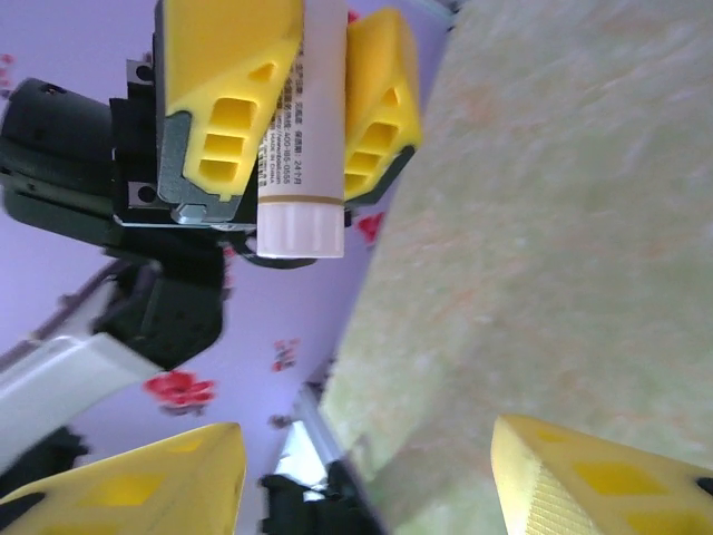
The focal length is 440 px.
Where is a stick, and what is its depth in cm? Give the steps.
Location: (302, 134)
Edges: (300, 258), (303, 33)
Size in pixels = √((303 − 300)² + (258 − 33)²) = 225 px
True size ≈ 5.9 cm
Depth = focal length × true size / size in pixels = 440 × 5.9 / 225 = 11.5 cm
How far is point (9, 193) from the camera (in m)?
0.21
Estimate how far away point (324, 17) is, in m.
0.12
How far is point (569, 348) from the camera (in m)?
0.36
